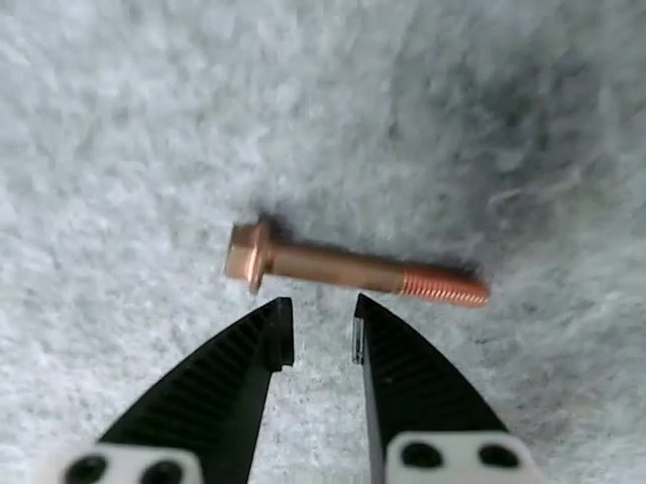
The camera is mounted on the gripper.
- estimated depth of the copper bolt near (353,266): 13.1 centimetres.
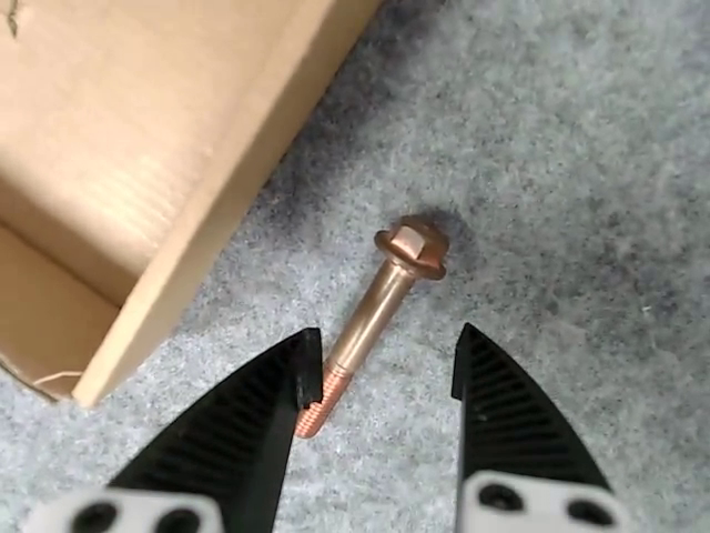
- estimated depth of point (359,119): 13.9 centimetres.
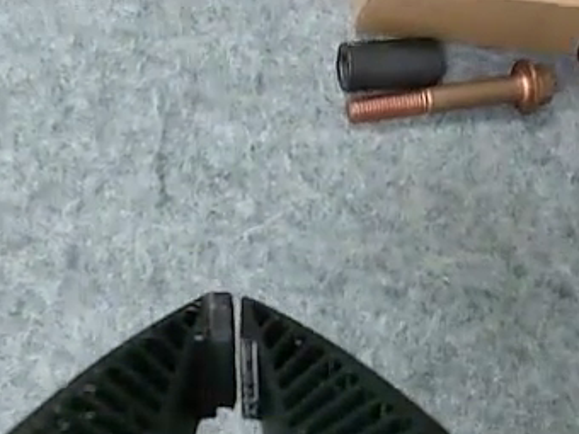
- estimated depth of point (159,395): 10.9 centimetres.
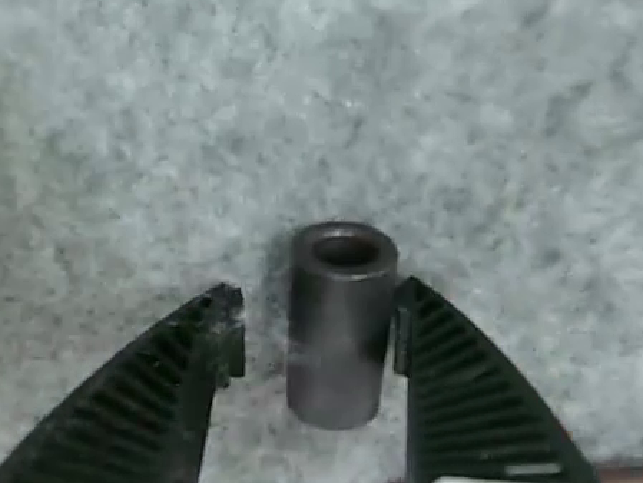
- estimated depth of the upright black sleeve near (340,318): 10.7 centimetres.
